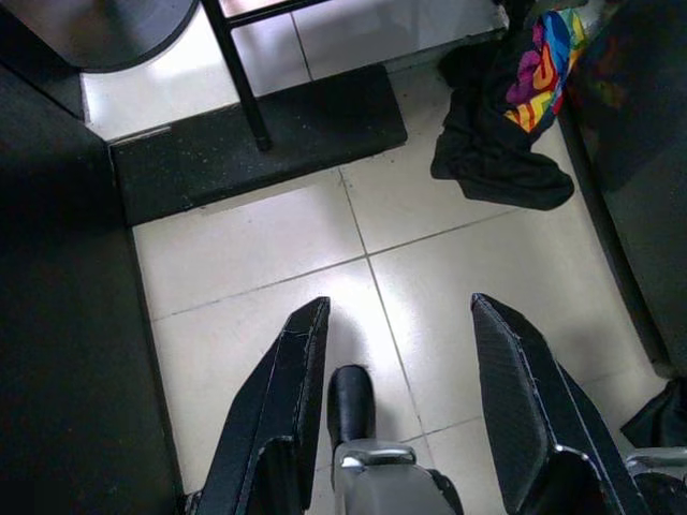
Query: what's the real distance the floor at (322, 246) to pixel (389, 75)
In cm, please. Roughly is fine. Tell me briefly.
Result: The Euclidean distance from the floor at (322, 246) to pixel (389, 75) measures 32 cm.
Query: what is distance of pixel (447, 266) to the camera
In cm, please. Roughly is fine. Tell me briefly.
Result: Along the camera's viewing axis, pixel (447, 266) is 71 cm out.
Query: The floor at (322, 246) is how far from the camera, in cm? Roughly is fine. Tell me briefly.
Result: In this image, the depth of the floor at (322, 246) is roughly 71 cm.
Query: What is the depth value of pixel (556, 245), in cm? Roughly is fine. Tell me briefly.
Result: Relative to the camera, pixel (556, 245) sits at a depth of 71 cm.
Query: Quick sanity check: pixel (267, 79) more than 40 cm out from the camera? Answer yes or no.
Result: yes
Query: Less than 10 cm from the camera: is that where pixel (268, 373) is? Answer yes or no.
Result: yes
